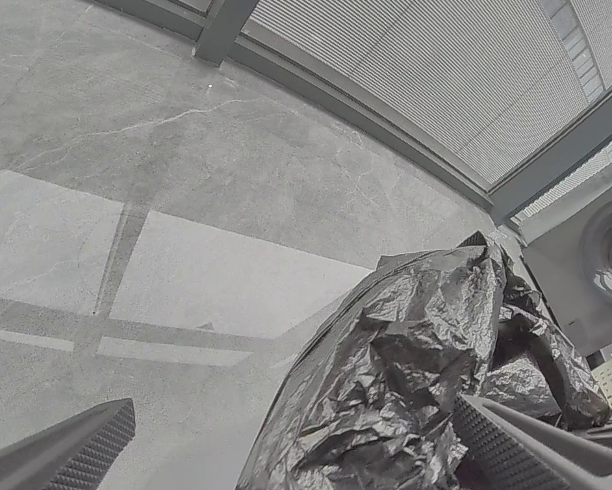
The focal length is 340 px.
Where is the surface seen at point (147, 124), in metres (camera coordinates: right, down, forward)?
(-0.244, -0.185, 0.467)

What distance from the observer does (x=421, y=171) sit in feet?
3.881

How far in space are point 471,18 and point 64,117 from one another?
1033 millimetres

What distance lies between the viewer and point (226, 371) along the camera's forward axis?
0.342m

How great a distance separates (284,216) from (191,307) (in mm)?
240

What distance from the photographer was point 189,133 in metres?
0.515

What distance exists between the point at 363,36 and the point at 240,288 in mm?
784

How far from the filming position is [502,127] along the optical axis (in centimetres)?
118.7

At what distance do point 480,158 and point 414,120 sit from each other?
1.428ft

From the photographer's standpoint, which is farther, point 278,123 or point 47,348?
point 278,123

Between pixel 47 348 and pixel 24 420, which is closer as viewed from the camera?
pixel 24 420

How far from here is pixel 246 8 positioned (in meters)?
0.618

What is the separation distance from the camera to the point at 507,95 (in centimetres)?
106.1

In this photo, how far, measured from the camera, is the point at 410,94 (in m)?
1.012

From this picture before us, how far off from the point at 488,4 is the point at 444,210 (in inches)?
26.09

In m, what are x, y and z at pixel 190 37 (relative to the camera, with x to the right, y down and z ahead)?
(-0.275, -0.497, 0.696)

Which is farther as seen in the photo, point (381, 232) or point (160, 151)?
point (381, 232)

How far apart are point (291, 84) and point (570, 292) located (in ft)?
4.652

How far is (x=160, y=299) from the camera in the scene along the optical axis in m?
0.339

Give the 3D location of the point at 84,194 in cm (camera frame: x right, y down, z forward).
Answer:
(-25.7, -5.7, 34.2)

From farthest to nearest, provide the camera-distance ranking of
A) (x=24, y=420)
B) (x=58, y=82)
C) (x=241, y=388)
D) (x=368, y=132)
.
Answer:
(x=368, y=132), (x=58, y=82), (x=241, y=388), (x=24, y=420)

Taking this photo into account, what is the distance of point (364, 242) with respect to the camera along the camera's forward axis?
655mm

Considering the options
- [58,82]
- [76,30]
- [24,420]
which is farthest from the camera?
[76,30]
